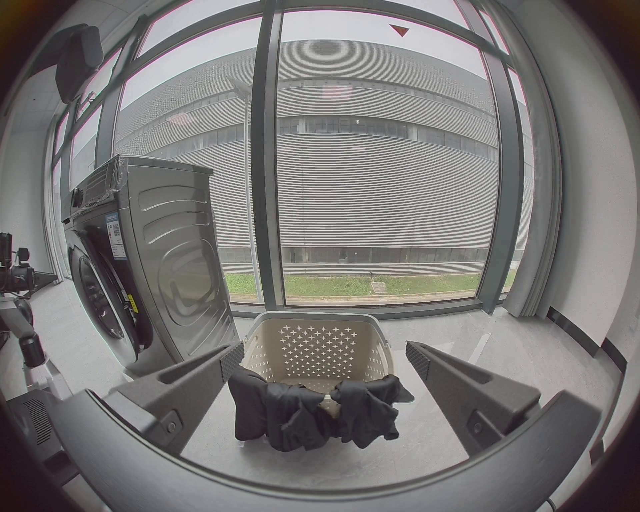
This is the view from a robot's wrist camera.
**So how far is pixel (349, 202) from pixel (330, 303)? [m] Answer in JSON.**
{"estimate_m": 0.597}

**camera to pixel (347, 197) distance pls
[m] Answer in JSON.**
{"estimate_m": 0.831}

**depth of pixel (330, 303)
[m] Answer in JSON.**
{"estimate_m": 1.037}

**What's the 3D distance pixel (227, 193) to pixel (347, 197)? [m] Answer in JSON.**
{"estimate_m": 0.625}

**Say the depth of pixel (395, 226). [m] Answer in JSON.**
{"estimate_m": 0.877}

